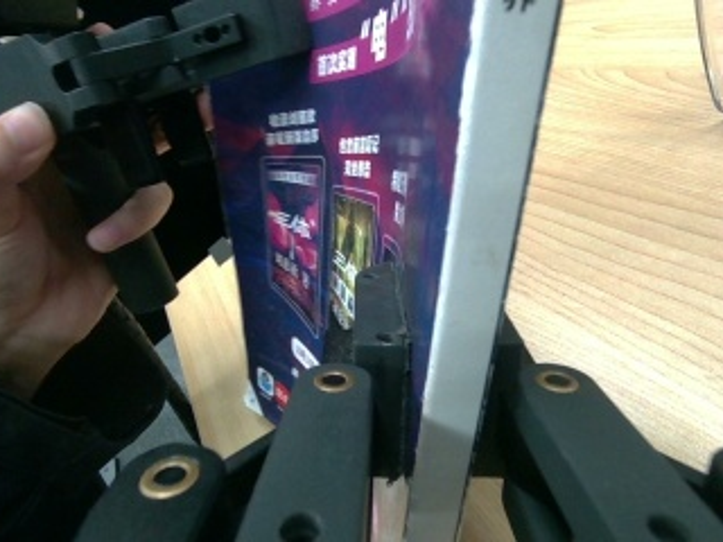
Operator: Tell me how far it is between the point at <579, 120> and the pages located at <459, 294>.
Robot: Estimated: 30.0 centimetres.
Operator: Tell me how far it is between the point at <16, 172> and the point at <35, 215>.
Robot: Estimated: 3.9 centimetres.
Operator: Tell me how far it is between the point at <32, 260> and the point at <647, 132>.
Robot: Estimated: 31.5 centimetres.
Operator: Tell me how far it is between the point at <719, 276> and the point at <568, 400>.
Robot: Estimated: 17.2 centimetres.
